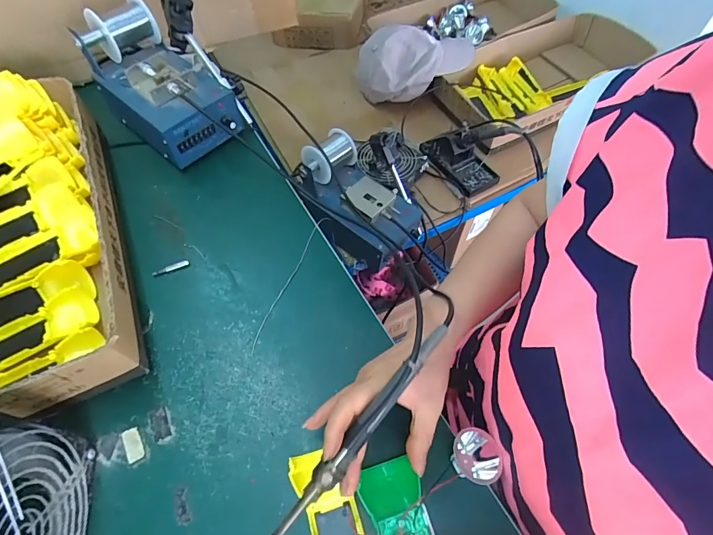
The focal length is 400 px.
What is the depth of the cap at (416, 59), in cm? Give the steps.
Endpoints: (358, 57), (474, 57)
Physical span ≈ 25.4 cm
Span in the image = 474 - 358 = 116 px
Distance = focal length · physical span / span in the image = 400 · 25.4 / 116 = 87.6 cm
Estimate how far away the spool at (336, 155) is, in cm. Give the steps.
Endpoints: (305, 167), (350, 136)
Physical span ≈ 9.0 cm
Span in the image = √((350 - 305)² + (167 - 136)²) = 55 px
Distance = focal length · physical span / span in the image = 400 · 9.0 / 55 = 65.5 cm
